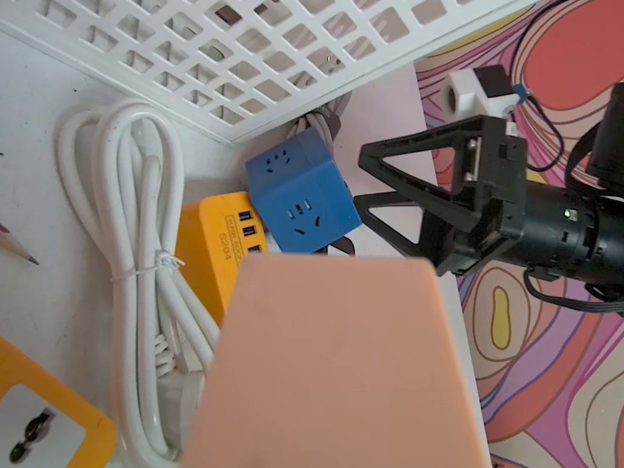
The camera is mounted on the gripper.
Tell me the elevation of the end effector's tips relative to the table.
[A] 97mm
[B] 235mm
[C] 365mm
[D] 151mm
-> D
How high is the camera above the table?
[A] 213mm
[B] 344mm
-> A
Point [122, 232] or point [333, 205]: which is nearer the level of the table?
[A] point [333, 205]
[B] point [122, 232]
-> B
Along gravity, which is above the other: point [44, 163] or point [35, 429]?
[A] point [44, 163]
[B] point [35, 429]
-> B
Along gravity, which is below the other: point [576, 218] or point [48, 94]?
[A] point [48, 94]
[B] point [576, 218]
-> A
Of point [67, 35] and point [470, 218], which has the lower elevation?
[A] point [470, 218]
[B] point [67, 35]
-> B
